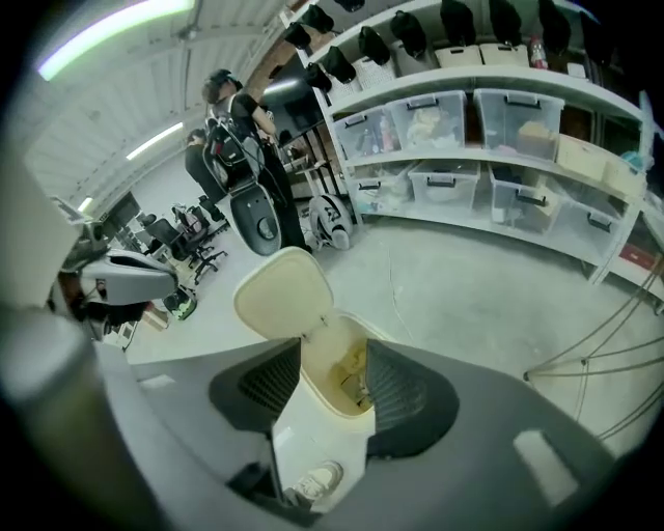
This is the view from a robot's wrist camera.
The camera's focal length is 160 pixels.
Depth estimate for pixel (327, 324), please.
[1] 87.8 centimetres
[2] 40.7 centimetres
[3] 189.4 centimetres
[2]
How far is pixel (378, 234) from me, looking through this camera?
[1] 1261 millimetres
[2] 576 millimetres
[1]
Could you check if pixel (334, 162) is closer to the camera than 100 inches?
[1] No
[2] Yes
[2]
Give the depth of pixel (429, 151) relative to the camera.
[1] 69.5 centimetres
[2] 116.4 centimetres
[1]
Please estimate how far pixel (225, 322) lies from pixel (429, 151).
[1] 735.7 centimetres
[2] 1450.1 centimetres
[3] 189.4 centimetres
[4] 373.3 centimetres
[3]
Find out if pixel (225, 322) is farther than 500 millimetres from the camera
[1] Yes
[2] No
[1]
